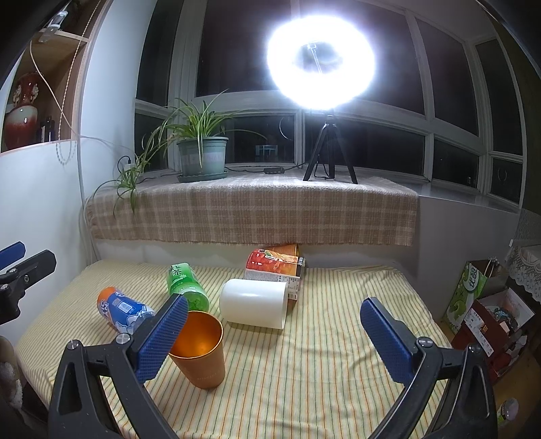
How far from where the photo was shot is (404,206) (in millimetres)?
410

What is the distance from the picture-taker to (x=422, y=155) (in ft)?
3.62

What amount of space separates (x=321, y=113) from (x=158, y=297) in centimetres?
118.2

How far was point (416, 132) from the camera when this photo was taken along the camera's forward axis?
1.03m

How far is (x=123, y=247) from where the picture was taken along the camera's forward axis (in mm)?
496

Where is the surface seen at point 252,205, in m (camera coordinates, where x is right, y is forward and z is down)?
(-0.043, 0.431, -0.059)

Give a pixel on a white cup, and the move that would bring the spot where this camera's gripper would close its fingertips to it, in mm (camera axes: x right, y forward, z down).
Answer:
[254,304], offset (-27, 148, 62)

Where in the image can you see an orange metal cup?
(201,355)

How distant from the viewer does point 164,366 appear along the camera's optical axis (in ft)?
0.70

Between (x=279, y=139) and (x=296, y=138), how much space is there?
0.10 metres

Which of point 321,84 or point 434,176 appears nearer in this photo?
point 321,84

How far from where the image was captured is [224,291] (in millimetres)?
293

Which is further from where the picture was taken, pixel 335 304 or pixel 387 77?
pixel 387 77

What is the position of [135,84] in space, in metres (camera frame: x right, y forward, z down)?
(-0.592, 0.574, -0.645)

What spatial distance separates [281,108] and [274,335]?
1144 millimetres

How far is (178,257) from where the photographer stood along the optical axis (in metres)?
0.49

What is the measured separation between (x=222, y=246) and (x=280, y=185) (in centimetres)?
19.4

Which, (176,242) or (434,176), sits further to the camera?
(434,176)

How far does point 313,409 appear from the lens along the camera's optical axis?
0.558 feet
